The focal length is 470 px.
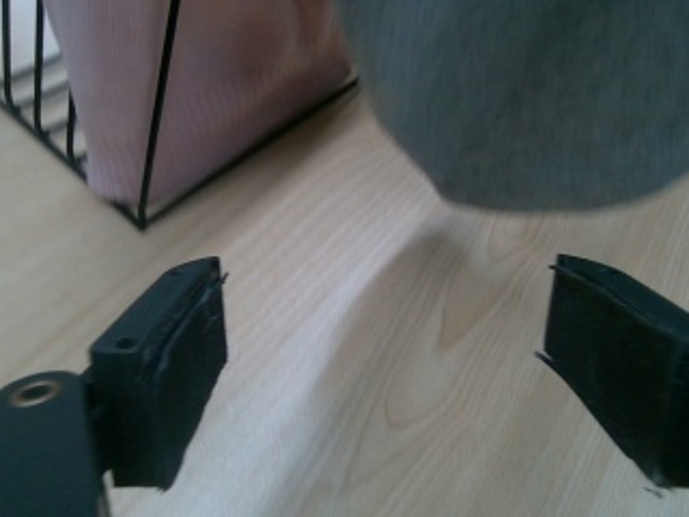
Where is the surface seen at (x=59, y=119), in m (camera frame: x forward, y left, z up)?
(0.270, 0.168, 0.082)

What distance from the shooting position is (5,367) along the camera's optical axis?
0.607ft

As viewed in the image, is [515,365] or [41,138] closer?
[515,365]

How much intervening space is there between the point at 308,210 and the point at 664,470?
0.194 meters

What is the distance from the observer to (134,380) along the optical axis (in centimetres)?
6.4

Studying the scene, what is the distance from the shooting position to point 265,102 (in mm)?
257

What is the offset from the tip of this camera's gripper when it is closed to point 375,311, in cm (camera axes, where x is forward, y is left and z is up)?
(9.8, -0.6, -1.6)

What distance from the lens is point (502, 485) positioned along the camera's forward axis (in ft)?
0.566

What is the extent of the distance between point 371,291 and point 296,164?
0.091 metres

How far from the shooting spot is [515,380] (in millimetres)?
197

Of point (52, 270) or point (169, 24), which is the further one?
point (52, 270)

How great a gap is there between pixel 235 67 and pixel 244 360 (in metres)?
0.140

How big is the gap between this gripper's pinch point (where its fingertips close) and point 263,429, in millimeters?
95

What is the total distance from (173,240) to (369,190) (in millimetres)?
105

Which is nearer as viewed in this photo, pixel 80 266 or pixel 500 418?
pixel 500 418

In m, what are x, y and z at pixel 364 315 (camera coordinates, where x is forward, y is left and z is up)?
(0.210, -0.009, -0.026)

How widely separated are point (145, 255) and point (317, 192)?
0.093 m

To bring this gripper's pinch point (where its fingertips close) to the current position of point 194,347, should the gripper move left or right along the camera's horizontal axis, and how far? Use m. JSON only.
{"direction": "left", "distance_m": 0.034}

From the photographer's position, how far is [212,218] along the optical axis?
0.236 m

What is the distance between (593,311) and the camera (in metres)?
0.085

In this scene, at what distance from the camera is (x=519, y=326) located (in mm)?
212

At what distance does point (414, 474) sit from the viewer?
0.566ft

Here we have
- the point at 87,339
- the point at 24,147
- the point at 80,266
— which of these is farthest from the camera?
the point at 24,147

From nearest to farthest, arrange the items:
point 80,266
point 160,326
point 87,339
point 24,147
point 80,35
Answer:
point 160,326
point 80,35
point 87,339
point 80,266
point 24,147

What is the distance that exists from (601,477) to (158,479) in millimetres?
172

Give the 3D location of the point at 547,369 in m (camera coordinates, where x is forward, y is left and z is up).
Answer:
(0.201, -0.087, -0.048)

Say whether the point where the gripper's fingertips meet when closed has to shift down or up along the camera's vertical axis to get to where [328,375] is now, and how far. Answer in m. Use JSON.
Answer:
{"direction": "down", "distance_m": 0.041}
